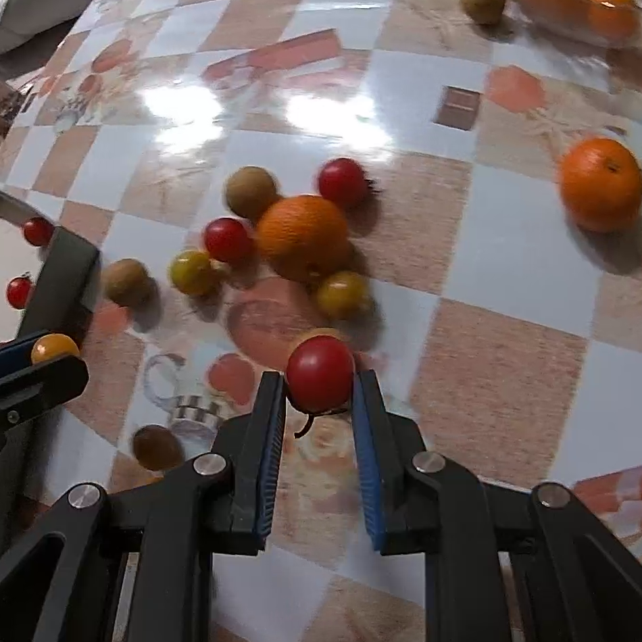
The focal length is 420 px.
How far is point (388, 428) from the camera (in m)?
0.089
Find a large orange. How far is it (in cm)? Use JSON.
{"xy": [601, 186], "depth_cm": 12.5}
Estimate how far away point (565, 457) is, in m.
0.130
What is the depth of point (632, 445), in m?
0.121
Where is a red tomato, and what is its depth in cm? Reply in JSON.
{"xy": [226, 238], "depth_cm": 18.3}
